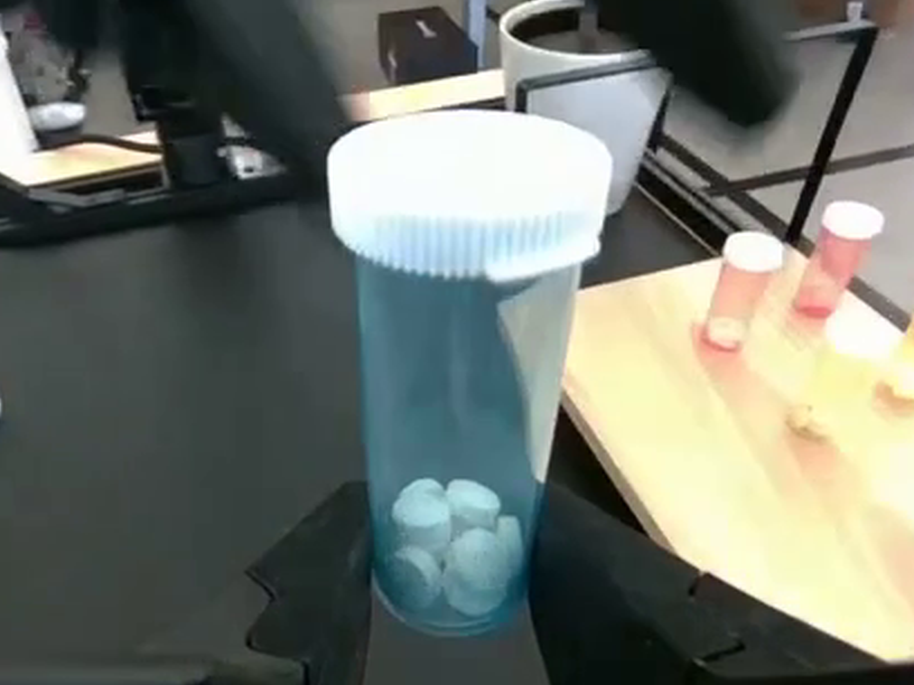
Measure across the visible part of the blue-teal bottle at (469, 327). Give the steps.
Actual span ≈ 6.7 cm
Endpoints: (469, 110), (469, 634)
Span in pixels = 634 - 110 = 524 px
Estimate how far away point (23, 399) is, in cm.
46.9
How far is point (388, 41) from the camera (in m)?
2.773
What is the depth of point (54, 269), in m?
0.572
